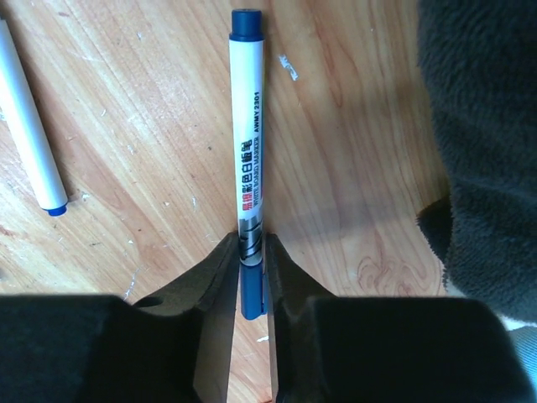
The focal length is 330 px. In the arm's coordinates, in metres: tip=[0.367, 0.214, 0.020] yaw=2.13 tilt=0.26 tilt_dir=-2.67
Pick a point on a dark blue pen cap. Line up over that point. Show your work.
Dark blue pen cap: at (245, 18)
Where the gripper would land: (251, 242)
Error right in the picture ≈ 0.001 m
Error up in the picture ≈ 0.092 m
Picture right, in the arm's axes = (cos(yaw), sin(yaw)) = (cos(2.13), sin(2.13)) = (-0.531, 0.848)
Picture up, in the arm's axes = (-sin(yaw), cos(yaw)) = (-0.848, -0.531)
Move = error right × picture right + error up × picture up = 0.001 × (-0.531, 0.848) + 0.092 × (-0.848, -0.531) = (-0.079, -0.048) m
Target = tip + move = (0.367, 0.214) + (-0.079, -0.048) = (0.288, 0.166) m
Length of the move = √((-0.079)² + (-0.048)²) = 0.092 m
Lined up already (within 0.02 m)? 0.092 ≥ 0.02, so no
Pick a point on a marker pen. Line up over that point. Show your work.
Marker pen: at (245, 37)
Where the gripper would land: (251, 242)
Error right in the picture ≈ 0.001 m
Error up in the picture ≈ 0.087 m
Picture right, in the arm's axes = (cos(yaw), sin(yaw)) = (cos(2.13), sin(2.13)) = (-0.531, 0.848)
Picture up, in the arm's axes = (-sin(yaw), cos(yaw)) = (-0.848, -0.531)
Move = error right × picture right + error up × picture up = 0.001 × (-0.531, 0.848) + 0.087 × (-0.848, -0.531) = (-0.074, -0.045) m
Target = tip + move = (0.367, 0.214) + (-0.074, -0.045) = (0.293, 0.169) m
Length of the move = √((-0.074)² + (-0.045)²) = 0.087 m
Lined up already (within 0.02 m)? 0.087 ≥ 0.02, so no
